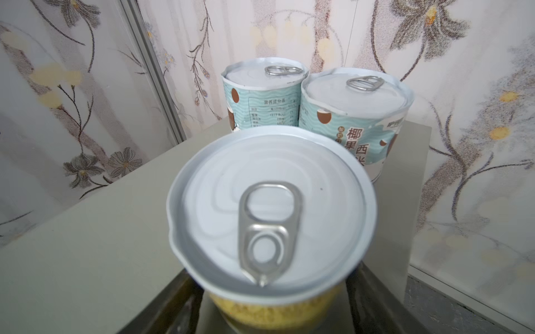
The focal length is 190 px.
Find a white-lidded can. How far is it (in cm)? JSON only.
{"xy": [287, 156], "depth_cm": 8.9}
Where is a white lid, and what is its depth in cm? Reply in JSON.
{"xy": [246, 73], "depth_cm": 16.6}
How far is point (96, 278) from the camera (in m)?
0.11
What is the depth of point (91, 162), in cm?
58.4
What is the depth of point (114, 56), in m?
0.54
